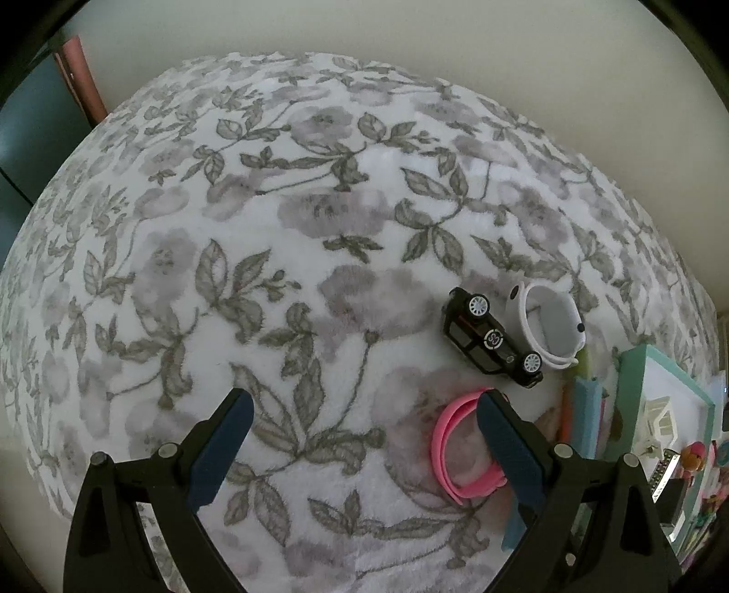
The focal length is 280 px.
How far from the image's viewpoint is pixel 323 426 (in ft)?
0.462

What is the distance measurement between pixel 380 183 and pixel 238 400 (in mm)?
172

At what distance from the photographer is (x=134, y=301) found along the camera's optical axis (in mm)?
154

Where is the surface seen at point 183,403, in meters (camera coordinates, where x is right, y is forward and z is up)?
(-0.108, 0.137, -0.054)

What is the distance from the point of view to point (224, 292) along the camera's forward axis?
0.160 metres

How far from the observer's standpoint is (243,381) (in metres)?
0.145

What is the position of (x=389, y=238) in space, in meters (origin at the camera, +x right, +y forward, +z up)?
(0.017, 0.176, 0.048)

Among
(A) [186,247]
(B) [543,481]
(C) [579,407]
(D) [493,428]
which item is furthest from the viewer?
(A) [186,247]

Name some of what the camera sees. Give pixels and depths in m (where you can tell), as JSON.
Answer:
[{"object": "black toy car", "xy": [492, 340], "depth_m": 0.132}, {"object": "floral blanket", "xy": [273, 282], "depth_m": 0.164}, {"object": "white band", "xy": [547, 326]}, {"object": "pink band", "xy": [460, 455]}, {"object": "teal-rimmed white tray", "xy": [638, 387]}]

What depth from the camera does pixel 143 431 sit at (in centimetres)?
12.8

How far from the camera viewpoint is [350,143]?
0.678 ft

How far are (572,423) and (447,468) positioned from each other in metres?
0.079

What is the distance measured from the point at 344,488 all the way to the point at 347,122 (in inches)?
11.32

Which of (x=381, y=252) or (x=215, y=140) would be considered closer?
(x=381, y=252)

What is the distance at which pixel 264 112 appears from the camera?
0.223 m

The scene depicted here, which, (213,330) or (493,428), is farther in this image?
(213,330)

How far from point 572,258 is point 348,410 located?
0.210m

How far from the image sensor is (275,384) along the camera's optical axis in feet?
0.479
